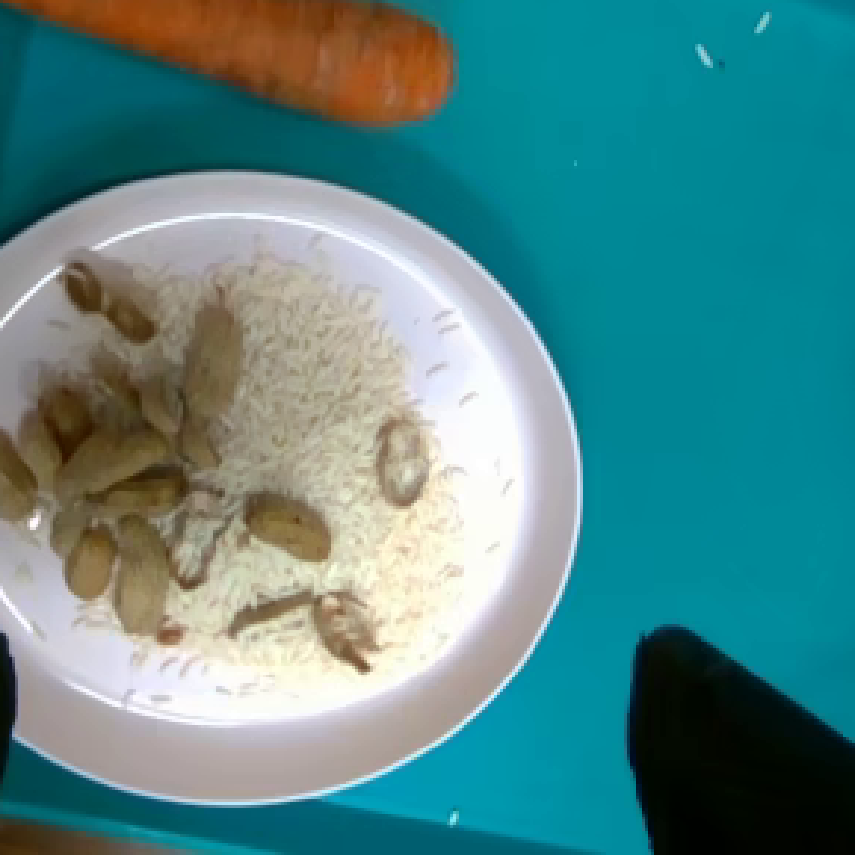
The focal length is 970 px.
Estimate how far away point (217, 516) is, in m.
0.258
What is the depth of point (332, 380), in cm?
25.9
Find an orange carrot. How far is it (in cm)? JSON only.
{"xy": [332, 54], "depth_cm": 21.8}
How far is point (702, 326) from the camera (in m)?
0.272
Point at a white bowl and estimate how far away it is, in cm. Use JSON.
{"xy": [181, 741], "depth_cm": 28.8}
